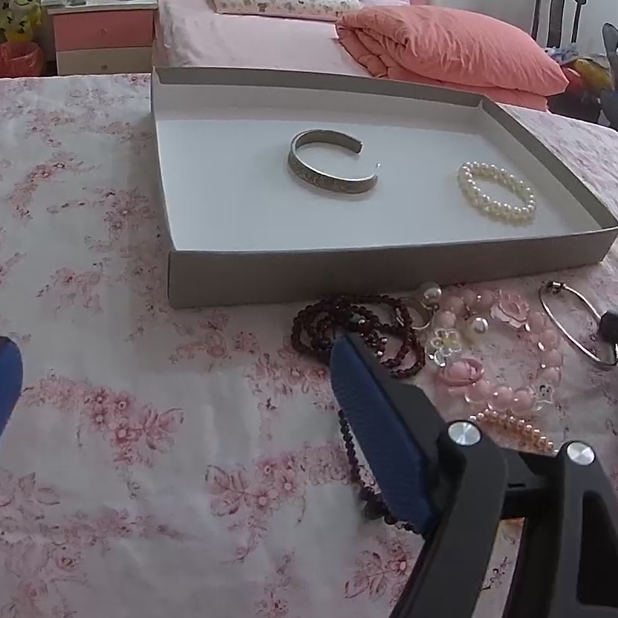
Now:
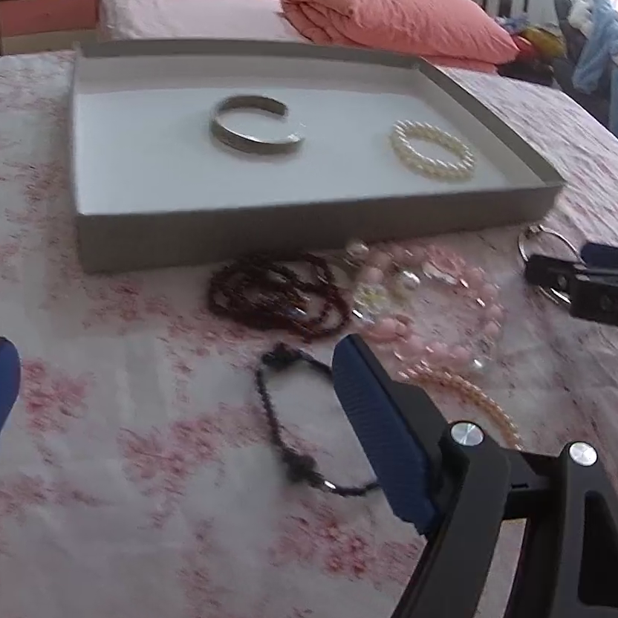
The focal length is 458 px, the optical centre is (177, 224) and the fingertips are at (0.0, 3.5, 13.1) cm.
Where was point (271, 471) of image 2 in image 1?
[350, 508]
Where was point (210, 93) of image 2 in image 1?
[287, 127]
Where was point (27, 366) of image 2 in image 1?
[112, 398]
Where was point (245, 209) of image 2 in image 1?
[329, 250]
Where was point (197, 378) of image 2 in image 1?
[281, 416]
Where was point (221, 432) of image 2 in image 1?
[303, 469]
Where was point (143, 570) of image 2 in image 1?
[224, 602]
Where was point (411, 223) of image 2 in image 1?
[480, 267]
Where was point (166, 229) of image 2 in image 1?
[255, 267]
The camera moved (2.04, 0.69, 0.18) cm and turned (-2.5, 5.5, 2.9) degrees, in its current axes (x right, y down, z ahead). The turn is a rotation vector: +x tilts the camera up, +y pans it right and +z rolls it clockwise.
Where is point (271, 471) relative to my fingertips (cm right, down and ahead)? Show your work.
Same point in image 1: (350, 508)
Lens distortion: too large to triangulate
Depth by eye ≈ 13.8 cm
Right of the camera ≈ 3.2 cm
Down from the camera ≈ 8.4 cm
From the fingertips = (right, down, depth) - fingertips = (3.2, 8.4, 13.8) - (0.0, 3.5, 13.1) = (3.2, 4.9, 0.7) cm
Is that point where the fingertips would close? no
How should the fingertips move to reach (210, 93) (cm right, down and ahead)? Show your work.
Same point in image 1: (287, 127)
Lens distortion: too large to triangulate
Depth by eye ≈ 33.4 cm
Right of the camera ≈ 2.5 cm
Down from the camera ≈ -9.8 cm
From the fingertips = (right, down, depth) - fingertips = (2.5, -9.8, 33.4) - (0.0, 3.5, 13.1) = (2.5, -13.3, 20.3) cm
Is that point where the fingertips would close? no
